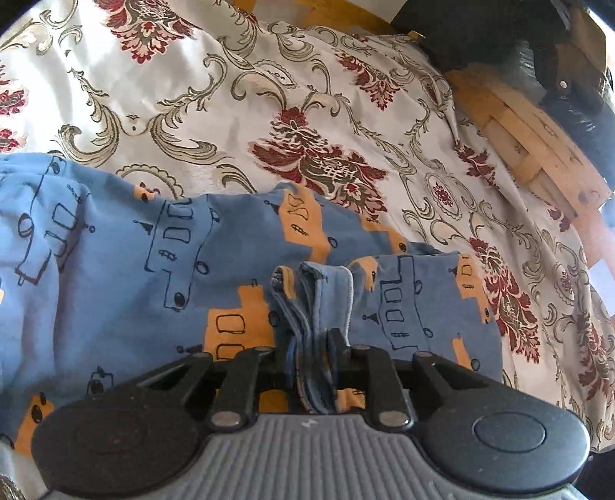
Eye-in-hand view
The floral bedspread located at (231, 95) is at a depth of 28.0 cm.
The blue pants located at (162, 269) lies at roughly 14.2 cm from the camera.
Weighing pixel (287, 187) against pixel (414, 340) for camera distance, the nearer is pixel (414, 340).
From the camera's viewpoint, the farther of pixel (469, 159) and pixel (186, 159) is pixel (469, 159).
